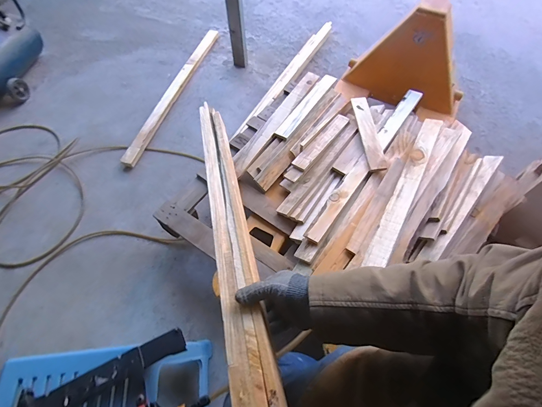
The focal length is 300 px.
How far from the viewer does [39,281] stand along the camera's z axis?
116.7 centimetres

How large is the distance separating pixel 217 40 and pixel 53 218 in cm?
135.0

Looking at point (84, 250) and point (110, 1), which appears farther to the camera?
point (110, 1)

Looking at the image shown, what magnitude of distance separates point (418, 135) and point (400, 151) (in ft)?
0.31

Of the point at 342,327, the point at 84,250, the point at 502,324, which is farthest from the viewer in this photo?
the point at 84,250

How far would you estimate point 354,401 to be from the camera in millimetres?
436

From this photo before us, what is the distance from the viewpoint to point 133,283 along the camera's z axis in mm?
1124

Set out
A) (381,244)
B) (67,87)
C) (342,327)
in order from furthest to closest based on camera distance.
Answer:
(67,87), (381,244), (342,327)

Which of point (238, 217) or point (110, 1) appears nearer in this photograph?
point (238, 217)

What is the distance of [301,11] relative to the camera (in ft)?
6.28

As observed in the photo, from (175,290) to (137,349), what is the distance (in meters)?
0.55

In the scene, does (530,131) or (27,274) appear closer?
(27,274)

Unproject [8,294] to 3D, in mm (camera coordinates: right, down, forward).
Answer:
(-1005, 349, 1135)

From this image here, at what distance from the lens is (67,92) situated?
5.419 ft

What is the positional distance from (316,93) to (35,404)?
1264mm

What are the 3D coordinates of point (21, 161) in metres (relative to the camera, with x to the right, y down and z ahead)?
(-1.185, -0.198, 1.406)

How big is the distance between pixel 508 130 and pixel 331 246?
122.9 cm

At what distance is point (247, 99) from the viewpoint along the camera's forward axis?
1.58 metres

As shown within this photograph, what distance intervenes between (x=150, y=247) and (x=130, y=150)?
0.49 meters

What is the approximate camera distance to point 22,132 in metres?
1.51

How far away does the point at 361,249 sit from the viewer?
869 mm

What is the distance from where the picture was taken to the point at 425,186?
97.6 cm

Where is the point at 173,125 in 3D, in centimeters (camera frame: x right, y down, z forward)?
(-49.3, -39.6, 150.5)
